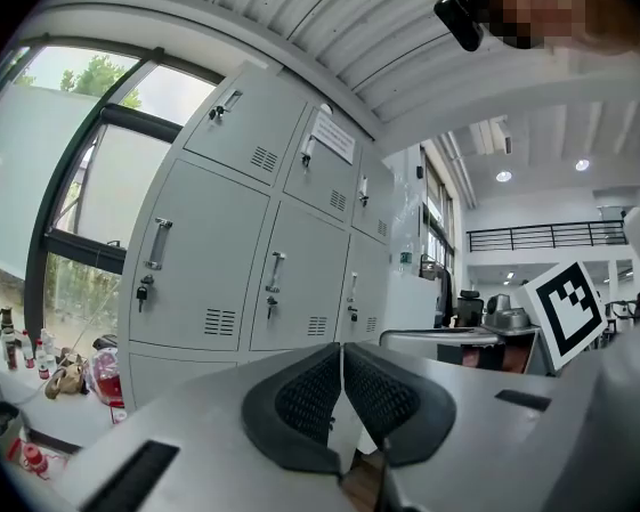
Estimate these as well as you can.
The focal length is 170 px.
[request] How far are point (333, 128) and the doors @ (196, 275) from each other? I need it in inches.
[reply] 28.0 inches.
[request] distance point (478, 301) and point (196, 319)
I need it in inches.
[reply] 138.6 inches.
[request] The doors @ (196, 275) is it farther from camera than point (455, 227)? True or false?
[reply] False.
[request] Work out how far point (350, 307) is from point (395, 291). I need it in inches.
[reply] 11.2 inches.
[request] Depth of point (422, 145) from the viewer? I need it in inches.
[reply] 137.2 inches.
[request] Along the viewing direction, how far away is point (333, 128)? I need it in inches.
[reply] 24.3 inches.
